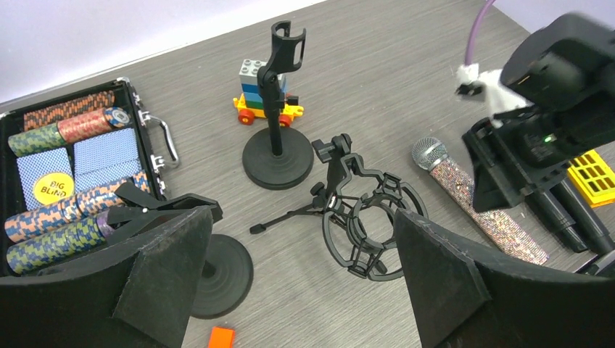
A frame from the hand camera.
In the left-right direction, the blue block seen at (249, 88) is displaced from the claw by 3.4 inches left.
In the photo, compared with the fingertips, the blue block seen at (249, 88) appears higher.
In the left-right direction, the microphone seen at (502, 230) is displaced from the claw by 10.7 inches right.
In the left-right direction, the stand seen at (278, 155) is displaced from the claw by 1.6 inches left.
